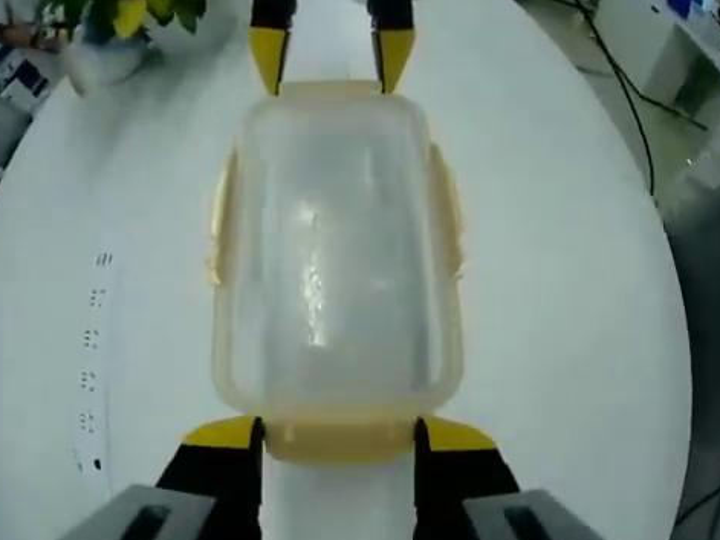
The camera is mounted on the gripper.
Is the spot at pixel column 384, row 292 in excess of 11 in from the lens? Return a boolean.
false
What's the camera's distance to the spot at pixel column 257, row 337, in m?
0.176 m
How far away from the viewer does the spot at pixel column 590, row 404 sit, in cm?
18.7 cm
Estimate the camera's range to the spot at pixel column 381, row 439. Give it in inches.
4.3 in
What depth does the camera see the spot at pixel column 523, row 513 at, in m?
0.049 m
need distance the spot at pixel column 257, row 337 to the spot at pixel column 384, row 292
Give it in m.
0.077 m
